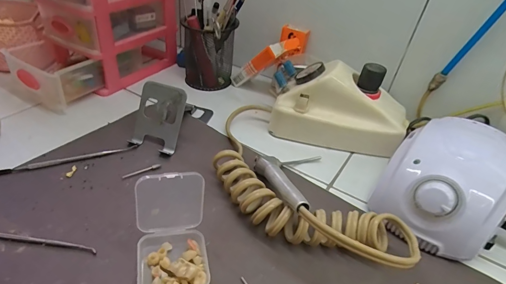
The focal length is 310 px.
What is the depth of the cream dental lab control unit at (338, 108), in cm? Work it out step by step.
Edges: (269, 120), (408, 120)
Real span ≈ 18.0 cm
Apparent span = 408 - 269 = 139 px
Depth = focal length × real span / apparent span = 310 × 18.0 / 139 = 40.1 cm
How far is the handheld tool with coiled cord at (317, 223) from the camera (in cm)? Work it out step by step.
Edges: (230, 114), (410, 268)
Real span ≈ 25.6 cm
Apparent span = √((410 - 230)² + (268 - 114)²) = 237 px
Depth = focal length × real span / apparent span = 310 × 25.6 / 237 = 33.5 cm
